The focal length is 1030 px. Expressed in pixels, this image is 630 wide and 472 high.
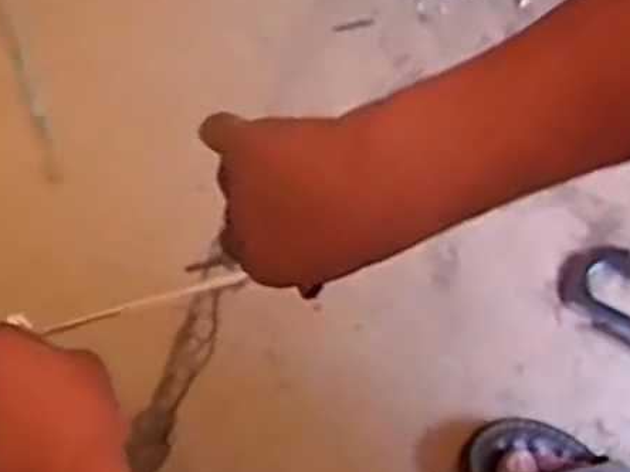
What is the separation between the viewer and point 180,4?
1053 mm

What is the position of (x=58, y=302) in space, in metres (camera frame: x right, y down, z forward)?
(-0.235, 0.061, 0.931)

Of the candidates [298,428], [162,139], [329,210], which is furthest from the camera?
[162,139]

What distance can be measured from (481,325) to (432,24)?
0.34 m

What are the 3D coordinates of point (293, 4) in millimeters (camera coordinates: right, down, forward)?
(-23, -238, 1067)

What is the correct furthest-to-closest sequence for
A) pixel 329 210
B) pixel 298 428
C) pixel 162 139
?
pixel 162 139
pixel 298 428
pixel 329 210

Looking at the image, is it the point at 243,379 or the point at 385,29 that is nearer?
the point at 243,379

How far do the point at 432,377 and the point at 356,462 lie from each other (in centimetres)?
10.3

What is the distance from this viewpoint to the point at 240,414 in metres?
0.88

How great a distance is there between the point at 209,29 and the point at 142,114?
0.388ft

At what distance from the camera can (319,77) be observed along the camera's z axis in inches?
40.60

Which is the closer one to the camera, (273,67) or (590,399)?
(590,399)

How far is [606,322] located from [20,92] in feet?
1.95

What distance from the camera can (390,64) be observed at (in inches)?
41.55

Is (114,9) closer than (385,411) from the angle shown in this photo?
No

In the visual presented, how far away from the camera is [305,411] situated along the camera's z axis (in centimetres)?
87.6

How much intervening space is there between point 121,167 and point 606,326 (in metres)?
0.47

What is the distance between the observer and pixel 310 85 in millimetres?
1029

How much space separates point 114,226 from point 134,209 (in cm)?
2.5

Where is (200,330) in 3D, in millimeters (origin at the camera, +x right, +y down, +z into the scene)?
(-101, 84, 904)

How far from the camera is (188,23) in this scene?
104.2cm

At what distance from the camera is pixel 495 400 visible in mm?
910

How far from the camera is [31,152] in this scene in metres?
0.98
